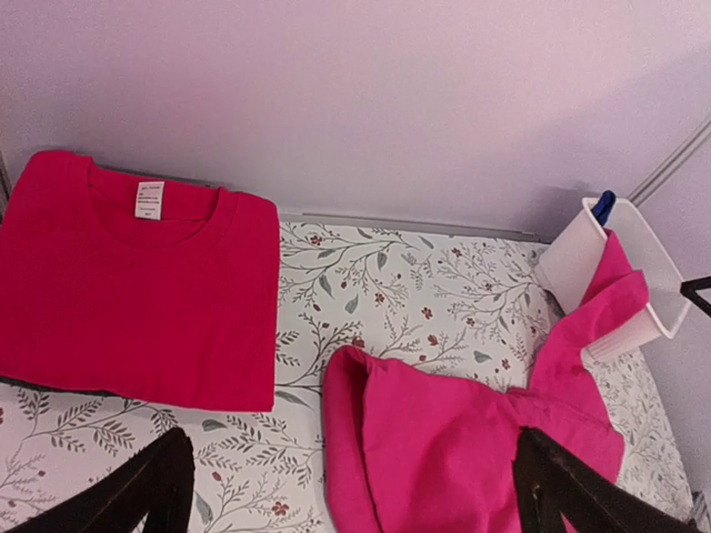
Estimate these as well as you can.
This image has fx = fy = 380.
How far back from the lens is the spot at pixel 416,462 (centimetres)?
Close to 34.8 centimetres.
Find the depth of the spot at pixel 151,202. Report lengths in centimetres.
Depth: 31.1 centimetres.
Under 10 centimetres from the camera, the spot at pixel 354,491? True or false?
false
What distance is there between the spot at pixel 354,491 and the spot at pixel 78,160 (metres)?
roughly 0.399 metres
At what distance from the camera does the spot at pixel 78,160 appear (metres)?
It's about 0.279 metres away.
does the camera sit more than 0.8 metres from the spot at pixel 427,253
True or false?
false
